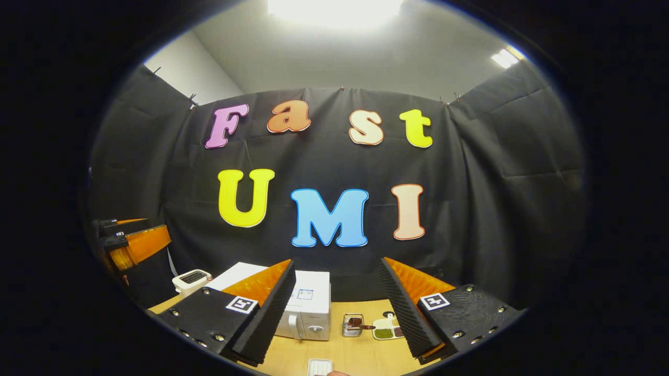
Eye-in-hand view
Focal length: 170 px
Is the white microwave near x=308, y=308 farther from the camera than point x=471, y=238, or is it the other way around?
Answer:
point x=471, y=238
does point x=309, y=180 exceed 1 m in distance from the camera
Yes or no?
Answer:
No
How far away does point x=287, y=222 sit from the point where this was shot? Report lengths in meters.
Answer:
0.706
Give the depth of point x=340, y=308 relative to the camera. Report lengths in meters.
Answer:
0.589
So how far away from us is point x=266, y=233 in this picture? Report lengths in meters.
Answer:
0.686
